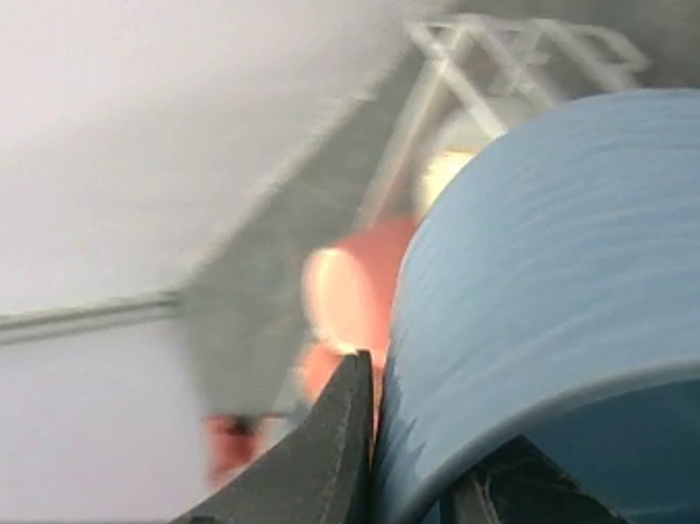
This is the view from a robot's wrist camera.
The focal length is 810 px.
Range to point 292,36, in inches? Somewhere near 22.0 inches.
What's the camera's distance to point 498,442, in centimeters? Its depth is about 8.9 centimeters.
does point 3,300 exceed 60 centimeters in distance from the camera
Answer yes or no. Yes
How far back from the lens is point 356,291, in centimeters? It's about 40.2 centimeters away.
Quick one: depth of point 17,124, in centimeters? Somewhere near 58.2 centimeters.
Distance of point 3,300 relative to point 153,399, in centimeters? The distance is about 23.1 centimeters.
